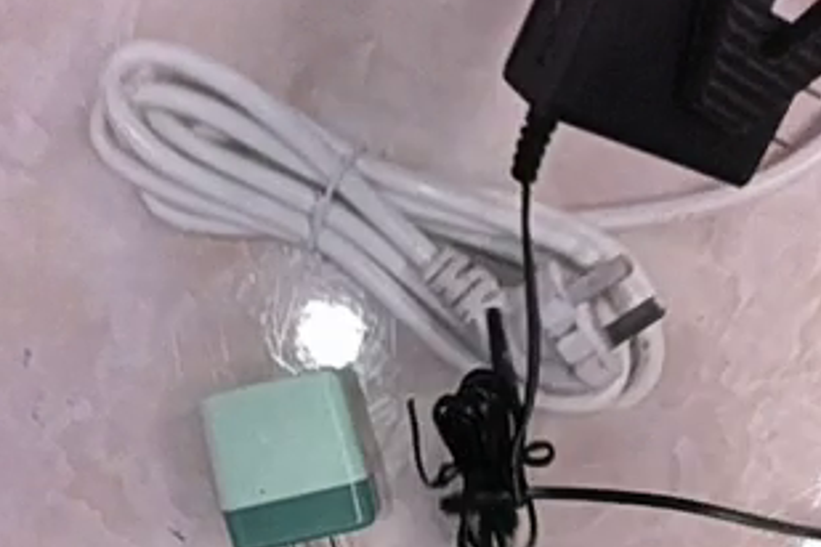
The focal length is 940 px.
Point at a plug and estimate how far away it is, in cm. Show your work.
Position in the image: (288, 455)
Edges: (220, 500), (371, 470)
Size in pixels = √((371 − 220)² + (500 − 470)²) = 154 px
Physical size ≈ 4.2 cm
Distance = focal length × physical size ÷ size in pixels = 940 × 4.2 ÷ 154 = 25.6 cm
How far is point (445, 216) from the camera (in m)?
0.254
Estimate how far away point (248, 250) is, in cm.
27.2
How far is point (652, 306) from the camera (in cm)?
23.9
